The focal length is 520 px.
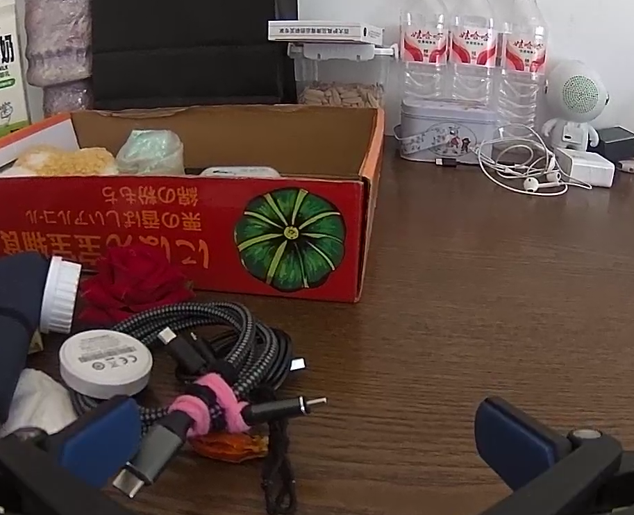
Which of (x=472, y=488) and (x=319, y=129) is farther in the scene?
(x=319, y=129)

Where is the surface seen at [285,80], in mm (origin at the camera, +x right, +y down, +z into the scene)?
(-37, -208, 581)

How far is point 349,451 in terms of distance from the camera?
190mm

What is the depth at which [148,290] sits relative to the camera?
9.86 inches

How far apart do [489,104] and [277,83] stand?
0.263m

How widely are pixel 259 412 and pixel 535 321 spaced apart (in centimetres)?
17.5

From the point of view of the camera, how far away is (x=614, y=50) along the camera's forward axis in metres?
0.579

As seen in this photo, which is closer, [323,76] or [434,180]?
[434,180]

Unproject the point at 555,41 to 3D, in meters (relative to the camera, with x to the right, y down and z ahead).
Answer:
(0.316, -0.289, 0.593)

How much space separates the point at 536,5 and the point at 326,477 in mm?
613

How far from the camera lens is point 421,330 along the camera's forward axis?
26.6 cm

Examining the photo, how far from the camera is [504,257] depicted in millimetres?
346

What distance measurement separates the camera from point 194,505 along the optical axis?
0.163 metres

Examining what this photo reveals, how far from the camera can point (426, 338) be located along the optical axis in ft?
0.849

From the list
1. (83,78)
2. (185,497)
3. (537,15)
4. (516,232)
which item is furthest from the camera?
(83,78)

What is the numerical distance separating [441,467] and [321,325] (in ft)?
0.351

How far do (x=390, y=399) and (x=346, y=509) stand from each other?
0.062 m

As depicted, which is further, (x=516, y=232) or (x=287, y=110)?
(x=287, y=110)

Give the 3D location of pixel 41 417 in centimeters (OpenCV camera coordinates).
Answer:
(-11.2, 6.4, 18.1)

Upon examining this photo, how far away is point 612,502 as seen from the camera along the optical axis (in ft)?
0.242

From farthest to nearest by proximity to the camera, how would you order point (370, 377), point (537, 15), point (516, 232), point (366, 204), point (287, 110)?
1. point (537, 15)
2. point (287, 110)
3. point (516, 232)
4. point (366, 204)
5. point (370, 377)

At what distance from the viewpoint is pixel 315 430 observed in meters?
0.200
